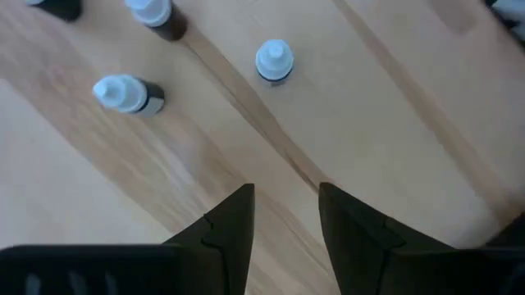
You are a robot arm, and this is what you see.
gripper pushed 50 mm where it points... still short of the small bottle at pixel (126, 94)?
Options: No | Yes
Answer: No
Along the gripper's axis, how far is the tiny white-capped bottle at pixel (274, 56) ahead of the jaws?
Options: 80 mm | 36 mm
Answer: 36 mm
What lateral and vertical jog brings the TCP onto the line toward the tiny white-capped bottle at pixel (274, 56)?
Options: left: 6 mm, up: 54 mm | left: 6 mm, down: 54 mm
Answer: left: 6 mm, up: 54 mm
To point the jaws dead-on at the small bottle at pixel (126, 94), how much should they move horizontally and vertically in the gripper's own frame?
Options: left: 75 mm, down: 38 mm | right: 75 mm, up: 38 mm | left: 75 mm, up: 38 mm | right: 75 mm, down: 38 mm
Answer: left: 75 mm, up: 38 mm
